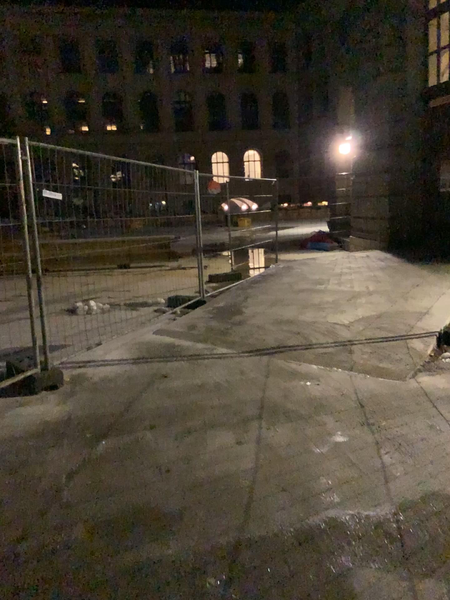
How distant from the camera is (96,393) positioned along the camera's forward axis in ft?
12.8

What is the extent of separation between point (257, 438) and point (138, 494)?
868 millimetres

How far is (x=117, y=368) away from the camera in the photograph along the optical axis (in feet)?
14.7

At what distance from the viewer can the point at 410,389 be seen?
3.79m

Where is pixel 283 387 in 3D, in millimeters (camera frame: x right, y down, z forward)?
(475, 743, 3973)

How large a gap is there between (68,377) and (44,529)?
2102 mm

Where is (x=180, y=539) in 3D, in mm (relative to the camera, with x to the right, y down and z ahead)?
(-189, 1065, 2162)

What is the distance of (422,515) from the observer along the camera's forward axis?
2275mm

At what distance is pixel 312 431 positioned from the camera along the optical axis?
3.15m

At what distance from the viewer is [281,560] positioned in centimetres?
201

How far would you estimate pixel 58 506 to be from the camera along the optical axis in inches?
95.2

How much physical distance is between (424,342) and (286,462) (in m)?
2.69

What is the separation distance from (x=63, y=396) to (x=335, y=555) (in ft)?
8.19

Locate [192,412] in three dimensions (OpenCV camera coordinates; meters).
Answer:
(-0.22, 0.84, 3.51)

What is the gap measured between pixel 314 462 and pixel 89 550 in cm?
127

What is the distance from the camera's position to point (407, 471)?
2660 millimetres

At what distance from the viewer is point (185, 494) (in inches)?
98.1
